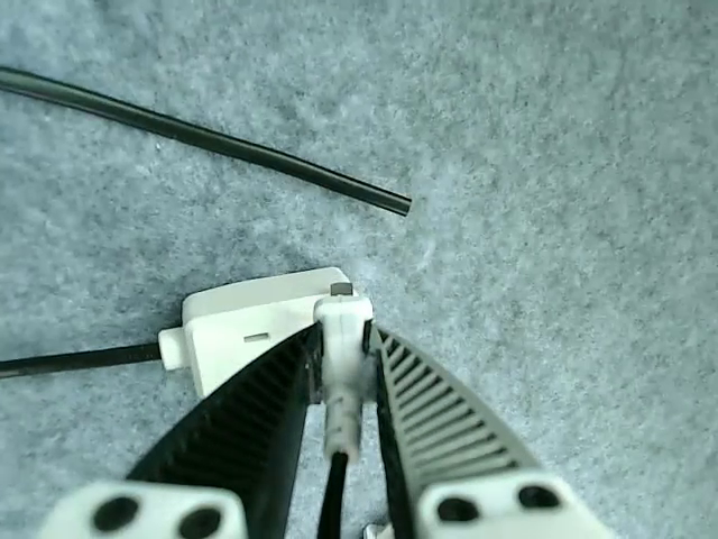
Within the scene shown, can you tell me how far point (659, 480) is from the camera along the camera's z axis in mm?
278

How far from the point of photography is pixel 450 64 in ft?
0.470

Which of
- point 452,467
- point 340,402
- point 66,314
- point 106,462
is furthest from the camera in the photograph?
point 106,462

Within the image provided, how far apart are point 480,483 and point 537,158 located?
11.8 centimetres

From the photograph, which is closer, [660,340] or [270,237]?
[270,237]

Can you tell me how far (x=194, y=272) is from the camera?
146 millimetres

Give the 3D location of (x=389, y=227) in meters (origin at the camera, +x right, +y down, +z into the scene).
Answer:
(0.010, -0.013, 0.159)

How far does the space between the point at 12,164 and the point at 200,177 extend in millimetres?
43

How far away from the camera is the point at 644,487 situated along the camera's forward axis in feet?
0.905

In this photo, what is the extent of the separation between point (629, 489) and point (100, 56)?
1.002 ft

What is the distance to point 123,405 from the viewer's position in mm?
157

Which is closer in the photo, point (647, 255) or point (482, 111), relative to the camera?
point (482, 111)

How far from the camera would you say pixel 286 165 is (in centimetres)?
13.6

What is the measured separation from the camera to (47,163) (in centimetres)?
12.3

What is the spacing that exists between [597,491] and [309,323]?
0.680 feet

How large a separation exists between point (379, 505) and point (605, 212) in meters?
0.147

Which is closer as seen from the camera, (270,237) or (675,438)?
(270,237)

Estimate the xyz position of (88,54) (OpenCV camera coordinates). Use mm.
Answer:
(-62, -49, 116)

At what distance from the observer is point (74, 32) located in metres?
0.113

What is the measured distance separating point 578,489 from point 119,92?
26.3 centimetres

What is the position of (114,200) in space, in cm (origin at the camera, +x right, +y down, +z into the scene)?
(-6.3, -1.8, 13.1)

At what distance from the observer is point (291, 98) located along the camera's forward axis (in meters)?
0.134

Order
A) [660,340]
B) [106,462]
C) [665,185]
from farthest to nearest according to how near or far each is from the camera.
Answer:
[660,340], [665,185], [106,462]
